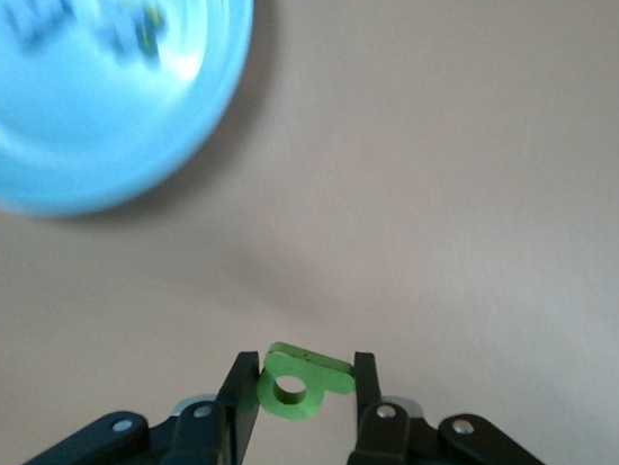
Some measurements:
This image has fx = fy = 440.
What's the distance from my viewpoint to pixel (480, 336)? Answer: 22.3 centimetres
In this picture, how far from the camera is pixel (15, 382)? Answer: 24.5 centimetres
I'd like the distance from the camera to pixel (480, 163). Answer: 21.9 centimetres
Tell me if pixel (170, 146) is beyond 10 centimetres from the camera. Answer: yes
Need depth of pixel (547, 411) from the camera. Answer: 22.2 centimetres
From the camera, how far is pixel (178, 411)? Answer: 12.7 centimetres
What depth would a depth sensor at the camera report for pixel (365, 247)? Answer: 22.6 centimetres
